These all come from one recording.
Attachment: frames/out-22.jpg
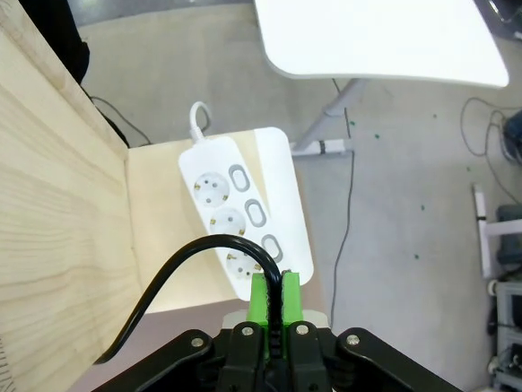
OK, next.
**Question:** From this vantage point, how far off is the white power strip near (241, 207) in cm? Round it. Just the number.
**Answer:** 34

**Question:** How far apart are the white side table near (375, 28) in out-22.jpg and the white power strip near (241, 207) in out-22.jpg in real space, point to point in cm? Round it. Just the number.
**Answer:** 45

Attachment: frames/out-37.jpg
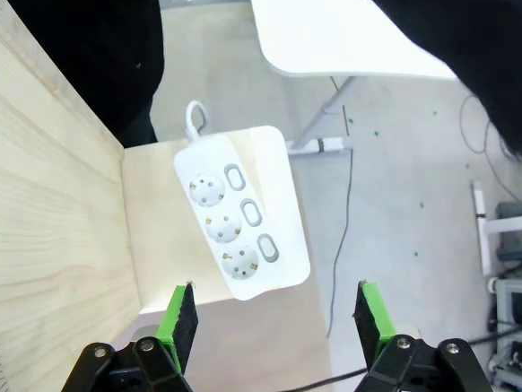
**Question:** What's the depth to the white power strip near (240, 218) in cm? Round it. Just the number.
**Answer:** 34

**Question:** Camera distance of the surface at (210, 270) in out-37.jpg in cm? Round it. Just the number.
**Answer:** 37

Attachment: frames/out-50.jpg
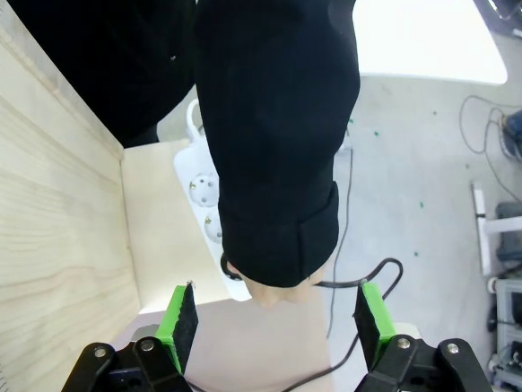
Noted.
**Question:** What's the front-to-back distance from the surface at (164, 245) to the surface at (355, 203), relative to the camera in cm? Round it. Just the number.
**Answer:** 105

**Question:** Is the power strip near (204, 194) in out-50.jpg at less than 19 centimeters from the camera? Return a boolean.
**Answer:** false

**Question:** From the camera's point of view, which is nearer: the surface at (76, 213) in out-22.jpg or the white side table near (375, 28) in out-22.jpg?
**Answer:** surface at (76, 213) in out-22.jpg

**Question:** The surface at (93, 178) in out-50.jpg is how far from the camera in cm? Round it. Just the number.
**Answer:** 26

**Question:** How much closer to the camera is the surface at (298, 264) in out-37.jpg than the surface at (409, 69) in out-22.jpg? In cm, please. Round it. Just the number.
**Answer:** 16

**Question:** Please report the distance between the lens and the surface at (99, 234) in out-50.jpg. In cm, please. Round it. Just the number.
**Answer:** 26

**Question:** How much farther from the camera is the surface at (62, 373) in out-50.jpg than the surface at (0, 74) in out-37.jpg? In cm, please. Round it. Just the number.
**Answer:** 2

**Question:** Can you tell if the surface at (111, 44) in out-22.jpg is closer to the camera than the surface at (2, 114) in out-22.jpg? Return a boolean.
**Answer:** false

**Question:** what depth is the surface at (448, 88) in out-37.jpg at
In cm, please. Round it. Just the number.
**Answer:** 164

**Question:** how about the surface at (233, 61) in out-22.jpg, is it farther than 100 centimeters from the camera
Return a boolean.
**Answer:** true

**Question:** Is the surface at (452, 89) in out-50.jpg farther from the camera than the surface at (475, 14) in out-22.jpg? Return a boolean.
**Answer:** true

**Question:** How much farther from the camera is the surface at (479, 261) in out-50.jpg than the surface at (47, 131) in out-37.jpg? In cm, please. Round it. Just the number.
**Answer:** 131

